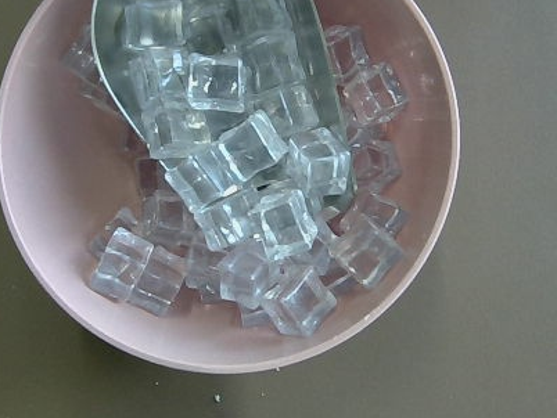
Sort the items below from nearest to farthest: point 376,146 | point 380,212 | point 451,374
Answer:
point 380,212, point 376,146, point 451,374

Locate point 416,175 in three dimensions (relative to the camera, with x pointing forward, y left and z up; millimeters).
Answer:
(305, -65, 16)

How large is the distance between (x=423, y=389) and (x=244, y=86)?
197 millimetres

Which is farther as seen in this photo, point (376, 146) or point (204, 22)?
point (376, 146)

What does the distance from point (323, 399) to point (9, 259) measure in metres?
0.196

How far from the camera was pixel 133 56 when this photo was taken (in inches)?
11.15

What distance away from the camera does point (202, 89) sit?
0.280 m

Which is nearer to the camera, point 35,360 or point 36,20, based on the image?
point 36,20

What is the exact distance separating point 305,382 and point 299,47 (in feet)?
0.611

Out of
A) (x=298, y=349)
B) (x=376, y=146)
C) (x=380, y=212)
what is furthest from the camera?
(x=376, y=146)

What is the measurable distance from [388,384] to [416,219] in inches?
4.53

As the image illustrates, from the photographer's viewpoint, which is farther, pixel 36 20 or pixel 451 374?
pixel 451 374

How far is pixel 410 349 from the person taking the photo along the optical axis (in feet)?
1.178

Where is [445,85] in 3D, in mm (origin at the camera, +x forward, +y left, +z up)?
(270, -71, 53)

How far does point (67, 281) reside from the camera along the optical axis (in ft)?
0.927

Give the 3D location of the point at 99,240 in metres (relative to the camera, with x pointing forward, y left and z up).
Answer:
(0.314, 0.088, -0.015)

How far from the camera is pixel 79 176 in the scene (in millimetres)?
325

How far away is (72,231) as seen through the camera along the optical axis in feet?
1.013

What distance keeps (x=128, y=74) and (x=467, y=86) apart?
19.3cm

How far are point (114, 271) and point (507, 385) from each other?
0.725 ft

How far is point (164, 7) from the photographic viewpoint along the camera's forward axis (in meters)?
0.280

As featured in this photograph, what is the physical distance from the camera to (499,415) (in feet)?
1.168

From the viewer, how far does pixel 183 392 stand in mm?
362
